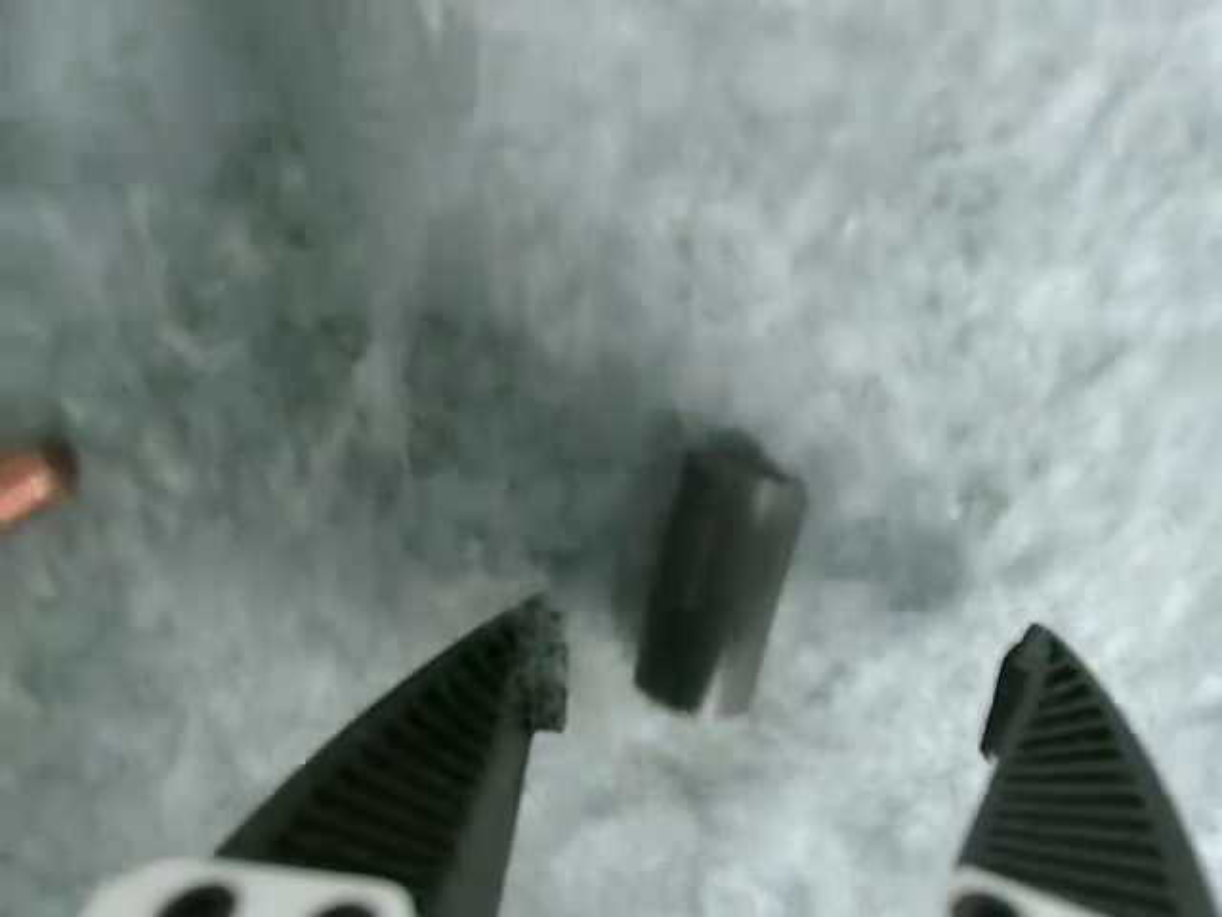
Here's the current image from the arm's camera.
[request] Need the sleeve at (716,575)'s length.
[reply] Best guess, 0.039 m.
